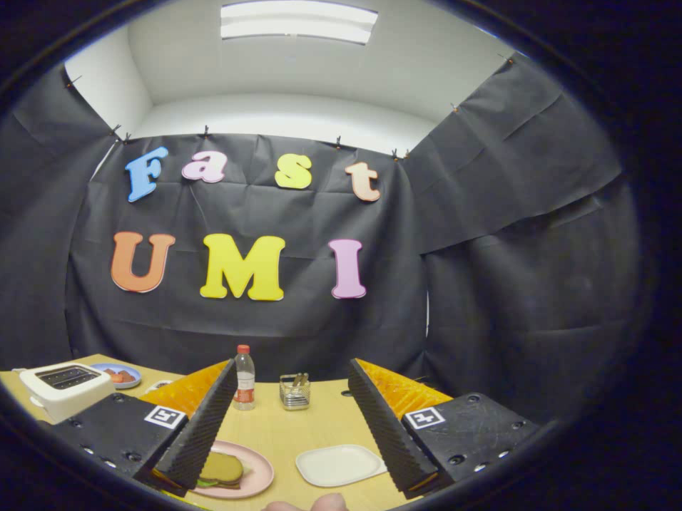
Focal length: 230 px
Measure the straight-line distance from point column 266, row 310 to the wooden table seen at column 296, row 427. Answer in centimetres. Just the number.
Answer:
58.3
Measure the straight-line distance from point column 236, row 144 to point column 271, row 419. Answer in centimetres. Just the number.
Answer:
139.2
Measure the straight-line distance from point column 199, row 176 to point column 315, row 331. Answer in centimetres. Just the number.
Answer:
100.5
Measure the straight-line distance from point column 314, row 148 to point column 416, row 167. Answer in centimetres. Just the number.
Answer:
61.7
Check if point column 416, row 167 is closer to camera than the wooden table seen at column 296, row 427. (Y/N)
Answer:
N
